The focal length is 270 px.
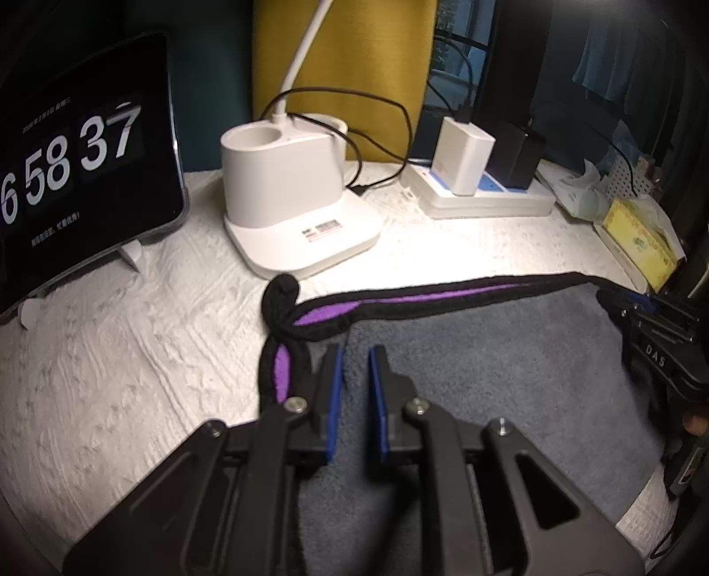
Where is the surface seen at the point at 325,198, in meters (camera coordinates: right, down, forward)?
(-0.019, -0.064, 0.189)

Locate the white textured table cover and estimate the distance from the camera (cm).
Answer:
(132,354), 11.2 cm

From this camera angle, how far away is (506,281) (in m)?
0.169

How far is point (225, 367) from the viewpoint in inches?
4.70

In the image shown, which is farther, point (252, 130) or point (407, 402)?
point (252, 130)

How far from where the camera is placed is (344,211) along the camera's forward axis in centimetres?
19.5

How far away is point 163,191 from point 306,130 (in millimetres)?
113

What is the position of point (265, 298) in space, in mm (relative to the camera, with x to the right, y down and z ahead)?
(-46, 6, 141)

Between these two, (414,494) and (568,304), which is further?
(568,304)

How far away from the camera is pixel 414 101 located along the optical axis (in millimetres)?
190

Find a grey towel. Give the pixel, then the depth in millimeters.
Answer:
(487, 354), 128 millimeters

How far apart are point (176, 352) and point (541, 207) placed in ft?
1.186

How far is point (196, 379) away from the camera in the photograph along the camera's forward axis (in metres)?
0.112

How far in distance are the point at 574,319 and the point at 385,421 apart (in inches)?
6.70

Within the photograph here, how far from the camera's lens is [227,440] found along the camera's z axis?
6.2 centimetres

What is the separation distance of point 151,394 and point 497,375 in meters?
0.176

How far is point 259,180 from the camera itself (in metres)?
0.149

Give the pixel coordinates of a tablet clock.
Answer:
(75, 169)

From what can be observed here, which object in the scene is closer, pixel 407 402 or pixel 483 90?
pixel 407 402

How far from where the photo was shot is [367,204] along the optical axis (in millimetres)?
205
